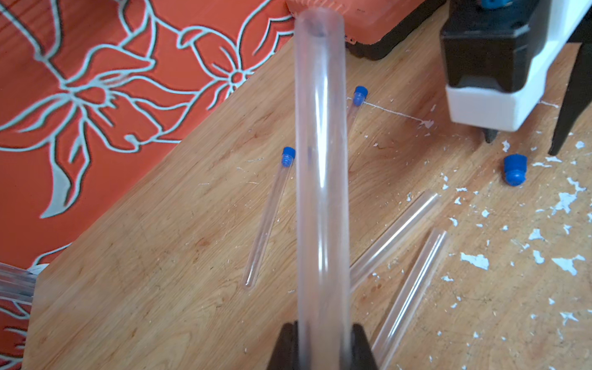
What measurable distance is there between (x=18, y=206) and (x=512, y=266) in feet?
2.211

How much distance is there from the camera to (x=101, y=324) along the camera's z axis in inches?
15.36

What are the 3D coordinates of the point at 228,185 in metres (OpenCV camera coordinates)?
(-0.090, 0.001, 0.401)

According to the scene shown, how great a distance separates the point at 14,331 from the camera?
0.507m

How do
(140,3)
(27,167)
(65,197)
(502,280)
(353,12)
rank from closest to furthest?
(502,280), (353,12), (140,3), (27,167), (65,197)

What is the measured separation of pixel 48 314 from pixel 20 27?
1.220 ft

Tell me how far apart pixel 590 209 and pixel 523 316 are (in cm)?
8.7

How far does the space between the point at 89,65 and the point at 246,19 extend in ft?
0.842

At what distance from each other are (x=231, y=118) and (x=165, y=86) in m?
0.130

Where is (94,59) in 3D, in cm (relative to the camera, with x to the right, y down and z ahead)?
(-29.7, -17.6, 46.0)

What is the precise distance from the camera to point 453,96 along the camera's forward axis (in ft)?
0.410

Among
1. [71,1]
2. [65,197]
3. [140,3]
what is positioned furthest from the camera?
[65,197]

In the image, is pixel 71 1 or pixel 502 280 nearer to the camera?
pixel 502 280

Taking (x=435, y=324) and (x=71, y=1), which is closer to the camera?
(x=435, y=324)

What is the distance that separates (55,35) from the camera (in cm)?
42.7

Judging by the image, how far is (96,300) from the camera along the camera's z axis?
0.423 m

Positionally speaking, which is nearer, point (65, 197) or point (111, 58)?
point (111, 58)

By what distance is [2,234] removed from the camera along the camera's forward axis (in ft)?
1.698

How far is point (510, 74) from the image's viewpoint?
0.100 metres

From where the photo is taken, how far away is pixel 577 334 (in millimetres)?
149

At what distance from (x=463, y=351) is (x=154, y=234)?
0.404 metres

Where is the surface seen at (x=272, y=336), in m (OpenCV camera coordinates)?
(-0.019, 0.125, 0.255)

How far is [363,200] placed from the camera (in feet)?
0.901
